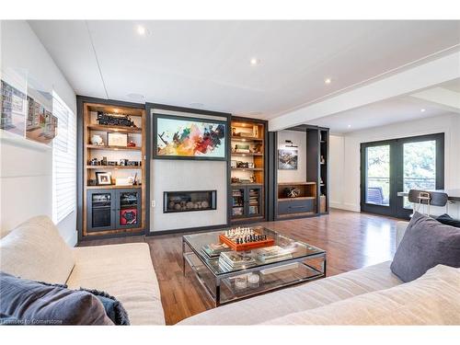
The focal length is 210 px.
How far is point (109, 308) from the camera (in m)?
0.709
